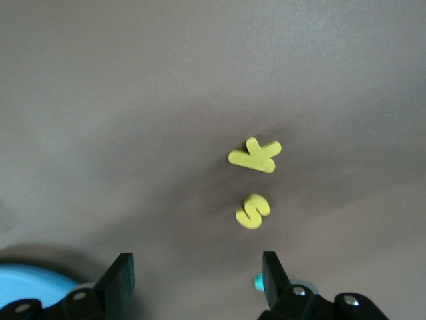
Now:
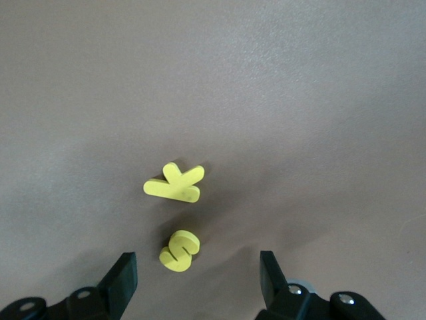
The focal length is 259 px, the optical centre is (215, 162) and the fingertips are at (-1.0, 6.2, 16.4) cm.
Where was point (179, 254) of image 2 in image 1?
[252, 214]
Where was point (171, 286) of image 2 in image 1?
[243, 241]
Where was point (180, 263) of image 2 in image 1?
[252, 222]
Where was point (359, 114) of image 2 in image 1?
out of view
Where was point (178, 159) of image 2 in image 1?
[258, 134]
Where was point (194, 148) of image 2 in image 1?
[273, 125]
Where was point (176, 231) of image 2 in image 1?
[251, 194]
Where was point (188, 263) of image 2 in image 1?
[259, 222]
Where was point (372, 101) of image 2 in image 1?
out of view
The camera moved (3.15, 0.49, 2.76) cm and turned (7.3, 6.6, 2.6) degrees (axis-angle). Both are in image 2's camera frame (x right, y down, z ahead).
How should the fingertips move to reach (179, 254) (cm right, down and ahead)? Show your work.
Same point in image 1: (252, 214)
Lens distortion: small
Corrected for the turn = (252, 214) rotated by (-7.3, -6.6, -2.6) degrees = (226, 248)
Parallax in x = 226 − 179 = 47 px
Pixels from centre = 226 − 215 = 11 px
Depth = (focal length × move right − pixels from centre × move ahead) / parallax = (259 × 3.15 − 11 × 2.76) / 47 = (815.85 − 30.36) / 47 = 785.49 / 47 = 16.7 cm
Right of the camera = (x − centre x) × depth / focal length = (179 − 215) × 16.7 / 259 = -2.3 cm
Down from the camera = (y − centre y) × depth / focal length = (254 − 162) × 16.7 / 259 = 5.9 cm
Offset = (right, down, depth) − fingertips = (-2.3, 5.9, 16.7) − (-1.0, 6.2, 16.4) = (-1.3, -0.3, 0.3) cm
Would the fingertips close on that exact spot? yes
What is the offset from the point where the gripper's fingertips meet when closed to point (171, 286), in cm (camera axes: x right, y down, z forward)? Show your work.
Same point in image 1: (243, 241)
Lens distortion: small
Corrected for the turn = (243, 241) rotated by (-7.3, -6.6, -2.6) degrees = (218, 277)
Parallax in x = 218 − 171 = 47 px
Pixels from centre = 218 − 215 = 3 px
Depth = (focal length × move right − pixels from centre × move ahead) / parallax = (259 × 3.15 − 3 × 2.76) / 47 = (815.85 − 8.28) / 47 = 807.57 / 47 = 17.2 cm
Right of the camera = (x − centre x) × depth / focal length = (171 − 215) × 17.2 / 259 = -2.9 cm
Down from the camera = (y − centre y) × depth / focal length = (286 − 162) × 17.2 / 259 = 8.2 cm
Offset = (right, down, depth) − fingertips = (-2.9, 8.2, 17.2) − (-1.0, 6.2, 16.4) = (-1.9, 2.0, 0.8) cm
Would the fingertips close on that exact spot? no
